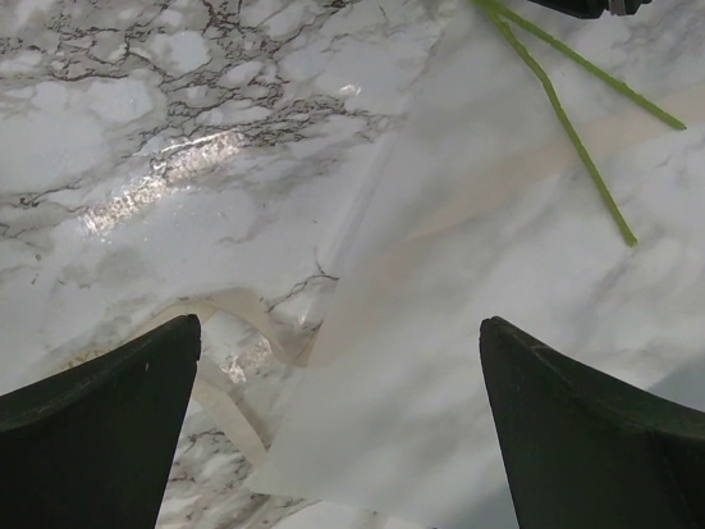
**Question:** what is distance of pixel x=503, y=144 to the camera
(A) 0.85 m
(B) 0.52 m
(C) 1.36 m
(D) 0.33 m
**Answer:** (D) 0.33 m

**Question:** Judge whether pixel x=155, y=192 lies more than 0.5 m away from the camera.
(A) No
(B) Yes
**Answer:** (A) No

**Question:** Check whether the distance from the camera to pixel x=609, y=228 is below 0.2 m.
(A) Yes
(B) No
**Answer:** (B) No

